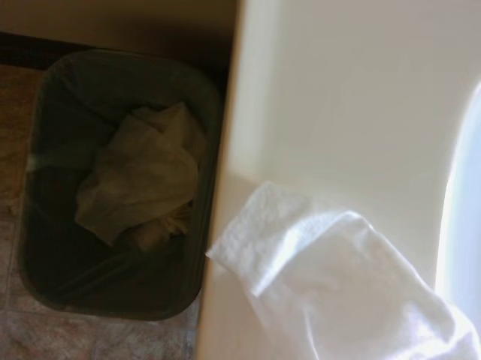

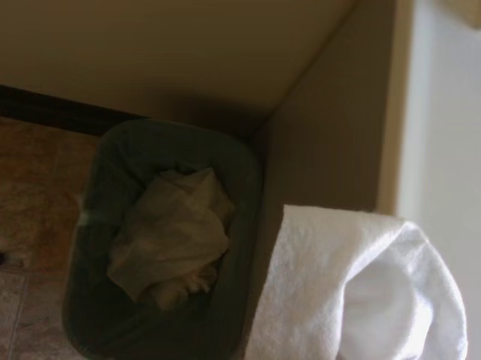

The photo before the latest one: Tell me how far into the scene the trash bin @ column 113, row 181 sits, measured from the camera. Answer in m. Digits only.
0.757

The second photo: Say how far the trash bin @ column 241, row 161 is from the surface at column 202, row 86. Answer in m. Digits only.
0.135

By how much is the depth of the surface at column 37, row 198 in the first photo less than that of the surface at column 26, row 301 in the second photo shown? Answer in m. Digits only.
0.352

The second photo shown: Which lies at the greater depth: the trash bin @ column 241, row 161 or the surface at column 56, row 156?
surface at column 56, row 156

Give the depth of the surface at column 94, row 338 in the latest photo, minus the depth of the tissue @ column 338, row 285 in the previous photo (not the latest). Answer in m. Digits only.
0.476

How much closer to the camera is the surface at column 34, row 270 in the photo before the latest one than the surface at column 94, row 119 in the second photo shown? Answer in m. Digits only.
0.365

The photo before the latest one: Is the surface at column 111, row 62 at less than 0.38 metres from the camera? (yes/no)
no

